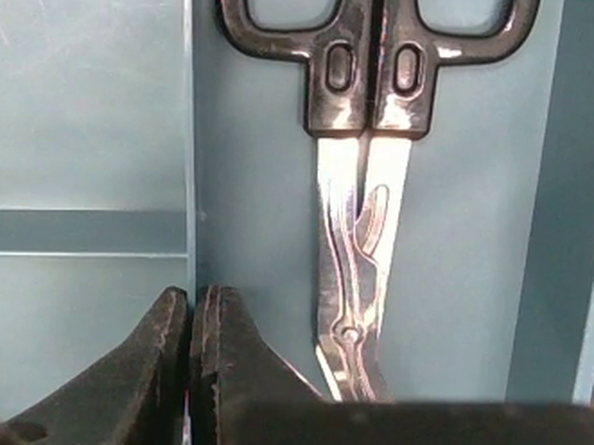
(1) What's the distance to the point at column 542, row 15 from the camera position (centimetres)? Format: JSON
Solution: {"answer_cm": 14.5}
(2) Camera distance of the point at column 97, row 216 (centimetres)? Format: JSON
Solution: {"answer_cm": 14.8}
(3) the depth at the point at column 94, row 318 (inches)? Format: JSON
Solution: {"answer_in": 6.4}
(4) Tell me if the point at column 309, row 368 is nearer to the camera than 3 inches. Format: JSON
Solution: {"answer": false}
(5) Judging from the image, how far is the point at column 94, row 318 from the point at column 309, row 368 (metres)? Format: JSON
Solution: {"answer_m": 0.052}
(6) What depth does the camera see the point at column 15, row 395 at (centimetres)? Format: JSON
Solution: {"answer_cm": 16.7}
